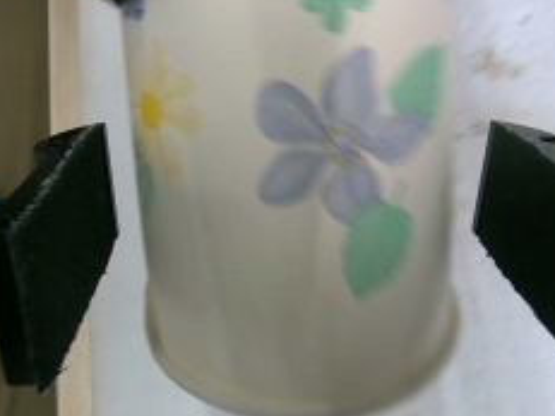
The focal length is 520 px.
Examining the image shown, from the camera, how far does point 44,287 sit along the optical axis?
0.258 ft

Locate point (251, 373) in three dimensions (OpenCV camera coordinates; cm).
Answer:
(-0.5, 3.0, 9.6)

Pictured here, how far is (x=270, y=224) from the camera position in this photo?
0.083 metres

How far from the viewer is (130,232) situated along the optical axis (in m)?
0.198

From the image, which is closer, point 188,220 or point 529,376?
point 188,220

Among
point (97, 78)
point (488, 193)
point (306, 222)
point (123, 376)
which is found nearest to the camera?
point (306, 222)

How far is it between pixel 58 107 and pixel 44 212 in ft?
0.484

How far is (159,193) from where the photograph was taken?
89 millimetres

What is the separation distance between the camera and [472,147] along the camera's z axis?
21.5cm

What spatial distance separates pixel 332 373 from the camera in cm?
9.5

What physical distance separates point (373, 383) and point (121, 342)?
0.117 m

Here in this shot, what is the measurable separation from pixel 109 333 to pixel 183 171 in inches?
4.95

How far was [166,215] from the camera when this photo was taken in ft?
0.294

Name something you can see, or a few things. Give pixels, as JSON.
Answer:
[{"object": "cup", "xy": [287, 138]}]

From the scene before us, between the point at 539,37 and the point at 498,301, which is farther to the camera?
the point at 539,37

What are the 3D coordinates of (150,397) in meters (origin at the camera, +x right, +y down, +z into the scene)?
(-0.045, 0.066, 0.184)

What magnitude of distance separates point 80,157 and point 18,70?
0.267 meters

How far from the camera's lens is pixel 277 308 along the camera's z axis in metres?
0.089
